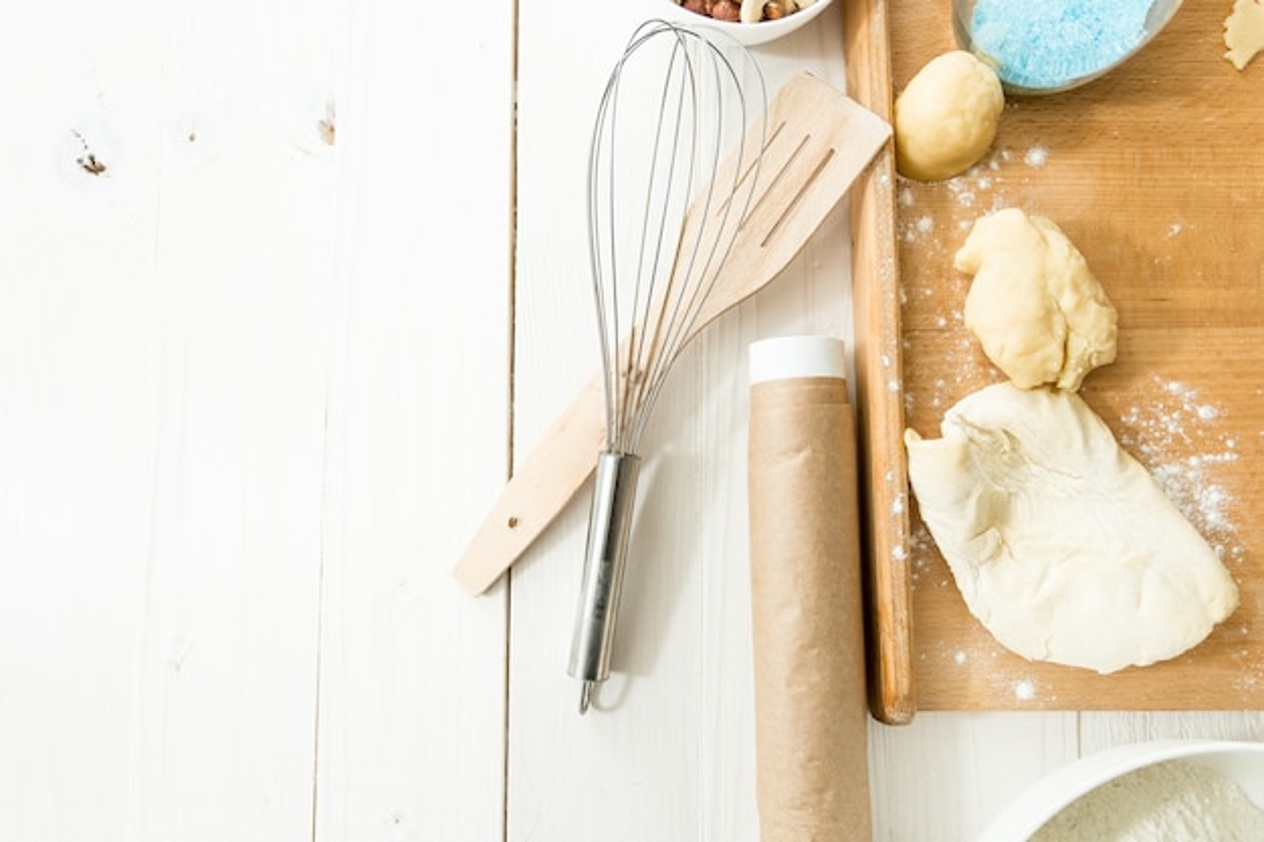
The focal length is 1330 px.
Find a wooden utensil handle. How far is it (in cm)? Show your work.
Location: (538, 489)
Endpoints: (467, 590), (602, 390)
Size in pixels = sqrt((602 - 467)**2 + (590 - 390)**2) = 241 px
Real size ~ 10.2 cm
Distance from the camera = focal length * real size / size in pixels = 1330 * 10.2 / 241 = 56.3 cm
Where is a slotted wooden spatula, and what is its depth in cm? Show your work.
Location: (756, 259)
Endpoints: (465, 586), (857, 106)
Size in pixels = sqrt((857 - 465)**2 + (586 - 106)**2) = 620 px
Real size ~ 25.9 cm
Distance from the camera = focal length * real size / size in pixels = 1330 * 25.9 / 620 = 55.6 cm
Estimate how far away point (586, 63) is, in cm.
59.4
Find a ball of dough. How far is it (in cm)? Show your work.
Location: (1034, 301)
Endpoints: (984, 217), (1083, 380)
Size in pixels = sqrt((1083 - 984)**2 + (380 - 217)**2) = 191 px
Real size ~ 7.5 cm
Distance from the camera = focal length * real size / size in pixels = 1330 * 7.5 / 191 = 52.2 cm
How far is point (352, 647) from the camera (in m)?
0.57
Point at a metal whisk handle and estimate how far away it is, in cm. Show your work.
Location: (602, 570)
Endpoints: (582, 711), (620, 453)
Size in pixels = sqrt((620 - 582)**2 + (711 - 453)**2) = 261 px
Real size ~ 10.5 cm
Distance from the camera = focal length * real size / size in pixels = 1330 * 10.5 / 261 = 53.5 cm
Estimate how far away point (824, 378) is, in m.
0.52
